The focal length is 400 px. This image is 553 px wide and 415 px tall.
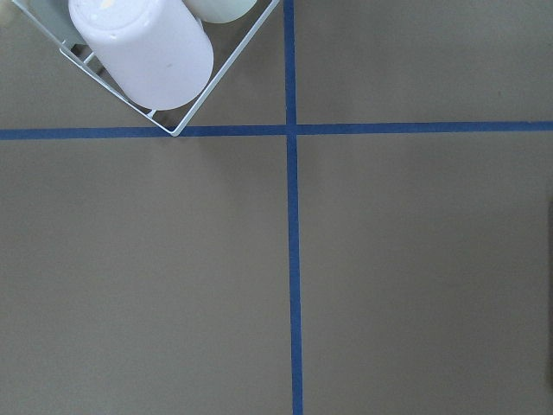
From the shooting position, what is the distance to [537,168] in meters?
0.393

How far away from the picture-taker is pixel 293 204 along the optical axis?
388 millimetres

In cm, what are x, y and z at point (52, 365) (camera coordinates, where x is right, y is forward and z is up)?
(-21.3, 38.0, -14.7)

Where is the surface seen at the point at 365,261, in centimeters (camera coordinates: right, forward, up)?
(8.5, 38.8, -5.0)

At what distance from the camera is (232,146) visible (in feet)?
1.274

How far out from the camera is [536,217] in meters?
0.392

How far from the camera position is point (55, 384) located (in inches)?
14.94

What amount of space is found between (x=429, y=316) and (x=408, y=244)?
7.2cm

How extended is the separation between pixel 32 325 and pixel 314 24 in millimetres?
396

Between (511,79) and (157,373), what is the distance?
44.7 centimetres

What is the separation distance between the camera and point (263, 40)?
0.391 metres

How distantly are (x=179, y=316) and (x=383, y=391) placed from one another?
20.8 cm

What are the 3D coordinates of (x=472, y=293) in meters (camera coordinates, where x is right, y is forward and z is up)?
(0.189, 0.389, -0.081)

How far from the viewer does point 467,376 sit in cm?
38.8

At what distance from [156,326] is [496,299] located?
32.8cm

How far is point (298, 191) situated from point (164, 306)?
0.169 m

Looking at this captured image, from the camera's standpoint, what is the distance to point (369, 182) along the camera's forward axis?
390mm

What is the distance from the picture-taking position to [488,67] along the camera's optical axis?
394 mm
